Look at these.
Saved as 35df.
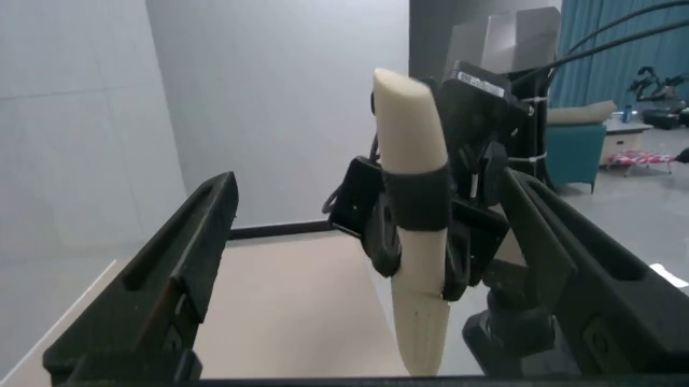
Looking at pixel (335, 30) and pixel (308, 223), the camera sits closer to pixel (335, 30).
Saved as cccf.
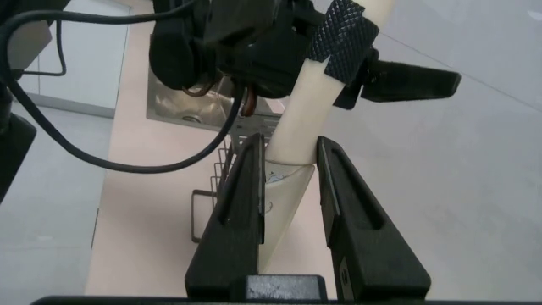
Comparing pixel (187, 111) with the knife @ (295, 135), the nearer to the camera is the knife @ (295, 135).
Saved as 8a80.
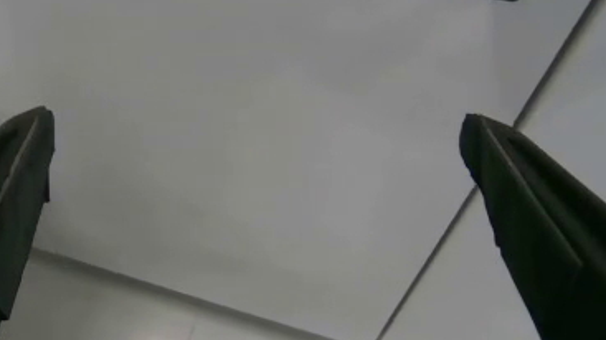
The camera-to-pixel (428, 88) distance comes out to 0.30 meters.
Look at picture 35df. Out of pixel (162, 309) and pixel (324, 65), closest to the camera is pixel (162, 309).
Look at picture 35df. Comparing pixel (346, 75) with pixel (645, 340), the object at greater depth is pixel (346, 75).
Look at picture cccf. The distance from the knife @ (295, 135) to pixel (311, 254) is 0.51 meters.
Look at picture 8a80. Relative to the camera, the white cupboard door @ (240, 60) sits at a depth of 0.32 meters.
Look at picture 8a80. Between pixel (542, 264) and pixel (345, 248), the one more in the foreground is pixel (542, 264).
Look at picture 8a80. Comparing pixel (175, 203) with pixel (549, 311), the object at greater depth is pixel (175, 203).
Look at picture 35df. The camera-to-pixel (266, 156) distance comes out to 1.89 meters.
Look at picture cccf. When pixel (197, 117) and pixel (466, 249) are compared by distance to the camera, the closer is pixel (466, 249).
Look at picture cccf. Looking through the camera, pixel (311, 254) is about 0.57 meters away.
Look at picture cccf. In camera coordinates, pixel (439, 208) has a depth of 0.56 meters.
